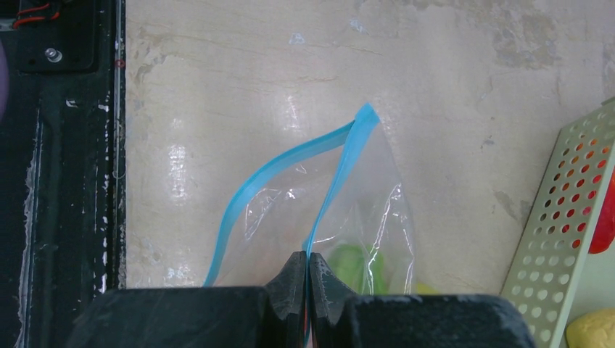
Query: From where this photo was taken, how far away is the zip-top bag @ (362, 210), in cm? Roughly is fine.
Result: 30 centimeters.
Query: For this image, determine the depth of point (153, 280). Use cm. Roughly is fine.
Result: 28 centimeters, roughly.
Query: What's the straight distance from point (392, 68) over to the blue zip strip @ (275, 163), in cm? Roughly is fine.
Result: Estimated: 17 centimeters.
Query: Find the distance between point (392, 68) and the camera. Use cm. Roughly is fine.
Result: About 34 centimeters from the camera.
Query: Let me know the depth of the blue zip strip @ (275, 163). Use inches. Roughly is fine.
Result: I'd estimate 12 inches.
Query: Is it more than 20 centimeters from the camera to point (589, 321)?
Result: Yes
